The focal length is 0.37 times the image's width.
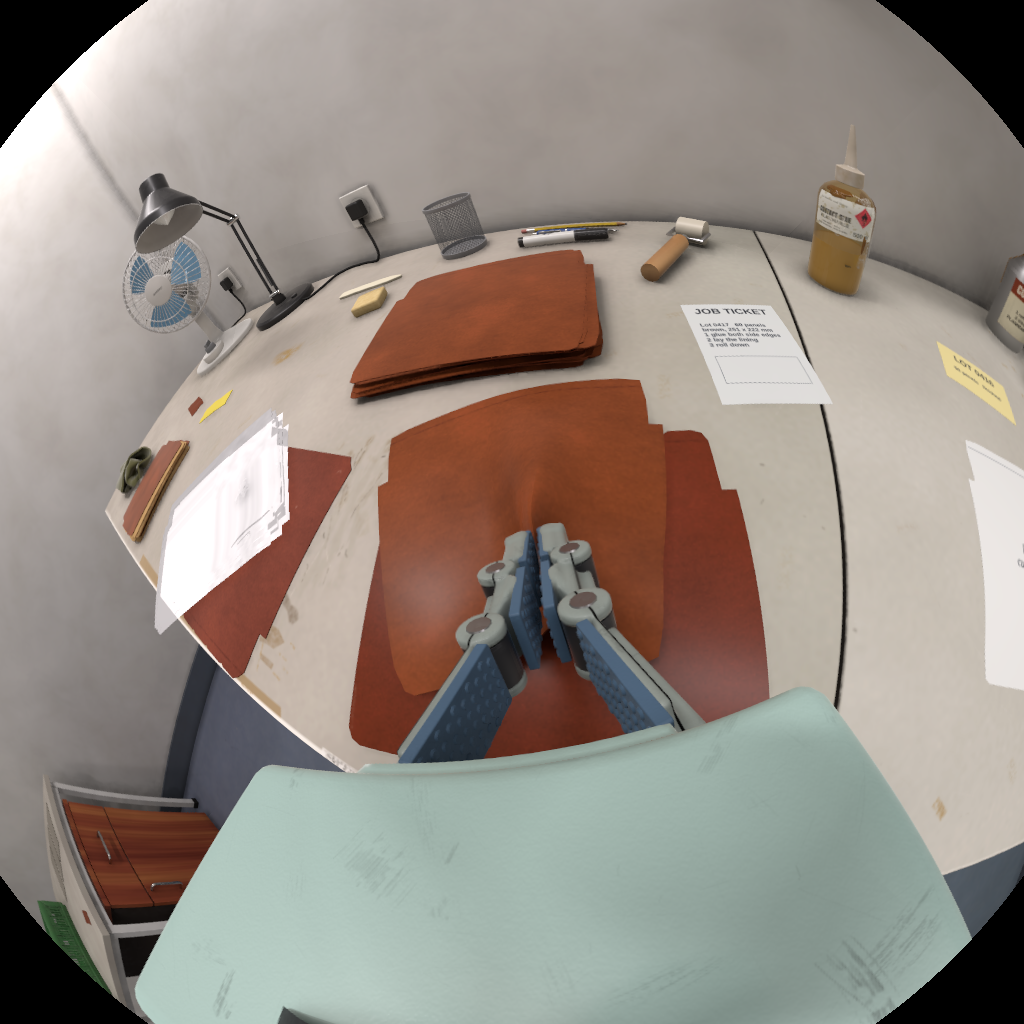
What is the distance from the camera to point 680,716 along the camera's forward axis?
0.206 feet

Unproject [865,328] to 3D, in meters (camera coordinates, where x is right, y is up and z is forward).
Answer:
(0.382, 0.198, 0.246)

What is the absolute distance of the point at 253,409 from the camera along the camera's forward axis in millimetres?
464

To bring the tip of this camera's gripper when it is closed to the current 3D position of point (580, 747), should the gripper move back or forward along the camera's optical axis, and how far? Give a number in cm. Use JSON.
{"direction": "back", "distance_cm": 12.1}

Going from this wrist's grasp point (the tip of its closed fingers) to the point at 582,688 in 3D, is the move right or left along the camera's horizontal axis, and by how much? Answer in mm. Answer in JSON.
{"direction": "right", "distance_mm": 25}

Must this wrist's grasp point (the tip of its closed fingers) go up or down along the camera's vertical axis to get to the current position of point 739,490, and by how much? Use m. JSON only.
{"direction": "up", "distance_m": 0.038}

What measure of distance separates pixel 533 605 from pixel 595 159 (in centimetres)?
64.4

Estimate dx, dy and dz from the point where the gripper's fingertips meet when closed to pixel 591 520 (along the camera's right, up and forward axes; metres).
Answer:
(0.033, 0.020, 0.046)

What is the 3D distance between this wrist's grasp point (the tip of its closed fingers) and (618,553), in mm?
62

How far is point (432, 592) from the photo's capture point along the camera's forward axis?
0.236 m

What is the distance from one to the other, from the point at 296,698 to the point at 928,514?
48.7cm

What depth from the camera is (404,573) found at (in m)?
0.249

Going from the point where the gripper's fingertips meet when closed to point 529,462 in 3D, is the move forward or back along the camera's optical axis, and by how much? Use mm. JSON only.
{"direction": "forward", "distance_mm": 60}

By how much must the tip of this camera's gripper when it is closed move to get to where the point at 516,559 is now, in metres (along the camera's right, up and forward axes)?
(-0.011, 0.005, -0.015)

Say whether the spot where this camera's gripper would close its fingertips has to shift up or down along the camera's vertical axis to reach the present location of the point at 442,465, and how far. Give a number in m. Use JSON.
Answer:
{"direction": "up", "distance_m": 0.060}

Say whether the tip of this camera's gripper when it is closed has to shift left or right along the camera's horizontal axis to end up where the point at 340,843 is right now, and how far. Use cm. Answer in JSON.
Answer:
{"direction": "left", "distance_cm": 3.5}

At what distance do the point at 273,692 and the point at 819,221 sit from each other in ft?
2.333

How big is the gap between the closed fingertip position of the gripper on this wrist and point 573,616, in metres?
0.068

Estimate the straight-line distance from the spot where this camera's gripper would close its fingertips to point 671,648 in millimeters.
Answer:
89

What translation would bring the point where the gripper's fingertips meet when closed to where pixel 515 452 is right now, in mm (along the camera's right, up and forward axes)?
(-11, 64, 82)
